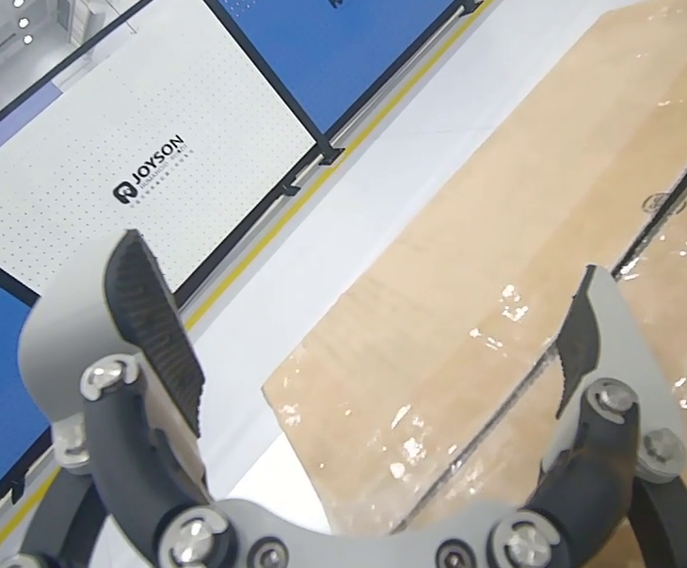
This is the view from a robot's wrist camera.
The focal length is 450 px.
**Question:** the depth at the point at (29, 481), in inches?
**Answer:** Its depth is about 79.9 inches.

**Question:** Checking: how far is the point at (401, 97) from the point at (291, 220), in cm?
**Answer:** roughly 93.7 centimetres

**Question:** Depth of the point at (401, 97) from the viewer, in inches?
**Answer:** About 94.4 inches.

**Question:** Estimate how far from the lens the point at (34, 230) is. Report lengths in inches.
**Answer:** Maybe 71.5 inches.

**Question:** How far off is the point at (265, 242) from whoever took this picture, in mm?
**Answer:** About 2227 millimetres.

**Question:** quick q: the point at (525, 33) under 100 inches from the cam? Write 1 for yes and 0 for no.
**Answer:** 1

